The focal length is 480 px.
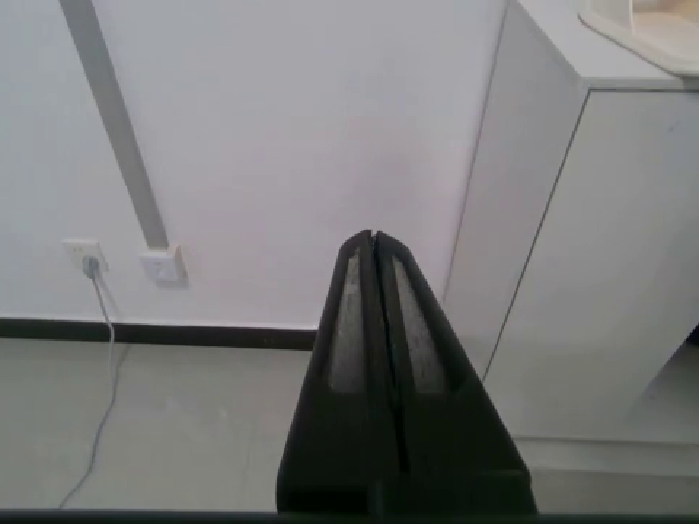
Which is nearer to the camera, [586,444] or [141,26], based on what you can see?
[141,26]

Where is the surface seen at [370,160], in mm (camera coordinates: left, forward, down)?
(-29, 683, -146)

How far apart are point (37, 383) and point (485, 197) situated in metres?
0.85

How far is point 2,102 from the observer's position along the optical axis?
613 millimetres

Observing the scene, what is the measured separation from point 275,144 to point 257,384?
45.8 centimetres

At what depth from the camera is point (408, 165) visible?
68.7 cm

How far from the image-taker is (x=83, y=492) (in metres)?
0.74

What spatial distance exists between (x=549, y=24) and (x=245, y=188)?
0.45 meters

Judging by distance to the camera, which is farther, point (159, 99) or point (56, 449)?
point (56, 449)

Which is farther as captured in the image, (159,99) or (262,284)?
(262,284)

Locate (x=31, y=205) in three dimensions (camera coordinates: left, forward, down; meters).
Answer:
(0.498, 0.720, -0.088)

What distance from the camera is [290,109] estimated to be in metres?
0.64

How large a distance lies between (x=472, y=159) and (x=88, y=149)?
54.3 centimetres

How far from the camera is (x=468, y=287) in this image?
0.69m

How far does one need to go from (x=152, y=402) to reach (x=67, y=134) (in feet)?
1.57

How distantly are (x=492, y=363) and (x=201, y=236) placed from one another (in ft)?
1.58

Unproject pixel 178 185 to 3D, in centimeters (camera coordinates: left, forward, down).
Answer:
(25.8, 70.3, -11.5)

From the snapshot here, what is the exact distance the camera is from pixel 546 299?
531mm

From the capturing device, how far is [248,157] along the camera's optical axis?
0.68 meters

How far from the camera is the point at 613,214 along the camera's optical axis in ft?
1.50

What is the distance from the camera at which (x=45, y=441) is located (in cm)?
79.1
